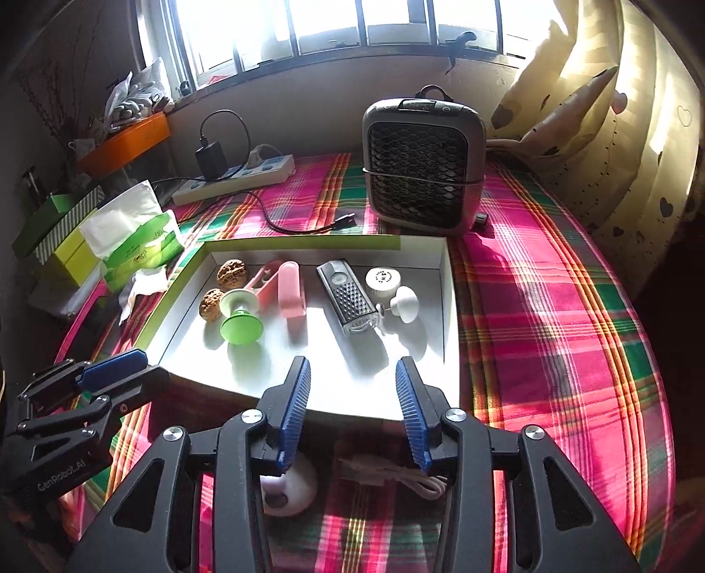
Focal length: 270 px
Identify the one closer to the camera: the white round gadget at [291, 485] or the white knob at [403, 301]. The white round gadget.
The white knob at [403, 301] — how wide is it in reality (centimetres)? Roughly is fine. 2 cm.
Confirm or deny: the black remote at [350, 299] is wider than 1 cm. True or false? True.
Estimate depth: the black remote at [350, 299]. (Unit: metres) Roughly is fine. 0.19 m.
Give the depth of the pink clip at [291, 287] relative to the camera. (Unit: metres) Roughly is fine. 0.21 m.
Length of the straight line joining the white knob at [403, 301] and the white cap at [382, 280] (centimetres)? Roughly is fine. 3 cm.
